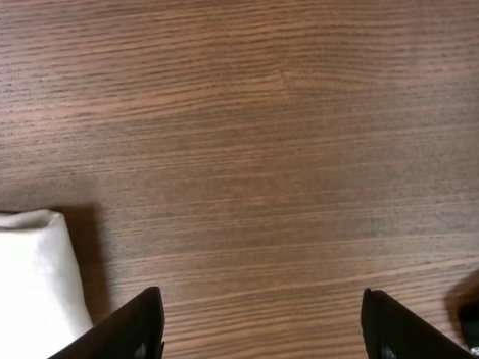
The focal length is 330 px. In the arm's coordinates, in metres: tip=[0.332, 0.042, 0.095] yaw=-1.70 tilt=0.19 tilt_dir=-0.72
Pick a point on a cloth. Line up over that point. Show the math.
Cloth: pixel (17, 314)
Spot straight below the gripper: (251, 193)
Error right in the picture ~ -0.136 m
Error up in the picture ~ -0.068 m
Picture right, in the arm's axes = (cos(yaw), sin(yaw)) = (cos(-1.70), sin(-1.70)) = (-0.129, -0.992)
Picture up, in the arm's axes = (-sin(yaw), cos(yaw)) = (0.992, -0.129)
Move = error right * picture right + error up * picture up = -0.136 * (-0.129, -0.992) + (-0.068) * (0.992, -0.129) = (-0.050, 0.144) m
Goal = tip + move = (0.332, 0.042) + (-0.050, 0.144) = (0.282, 0.186) m
Distance to move = sqrt((-0.050)**2 + 0.144**2) = 0.152 m
Lined up to begin with (within 0.02 m)? 0.152 >= 0.02, so no
